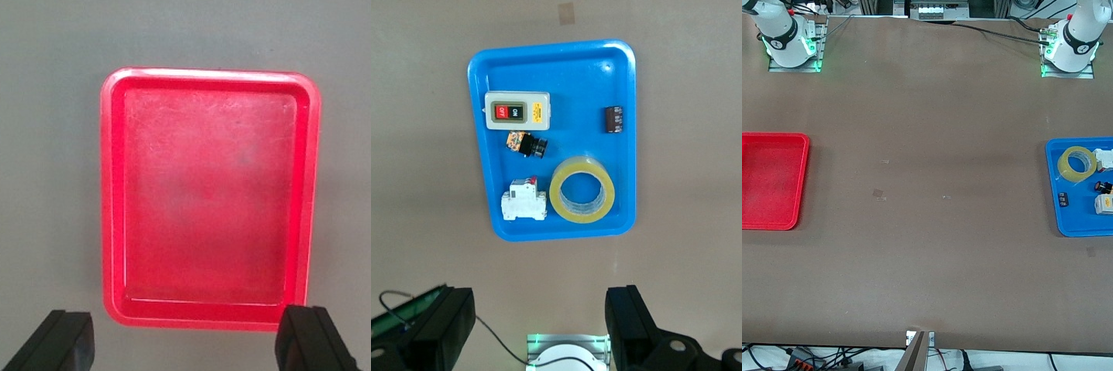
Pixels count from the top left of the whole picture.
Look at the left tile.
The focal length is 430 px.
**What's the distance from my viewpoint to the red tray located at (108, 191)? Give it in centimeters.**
It's about 54.7 centimeters away.

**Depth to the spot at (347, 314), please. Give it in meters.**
About 0.576 meters.

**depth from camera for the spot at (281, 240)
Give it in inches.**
Close to 22.2 inches.

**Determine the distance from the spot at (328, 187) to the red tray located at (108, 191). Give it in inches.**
Around 11.1 inches, point to point.

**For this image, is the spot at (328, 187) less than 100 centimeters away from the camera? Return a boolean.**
true

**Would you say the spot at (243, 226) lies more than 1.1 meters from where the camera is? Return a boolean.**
false

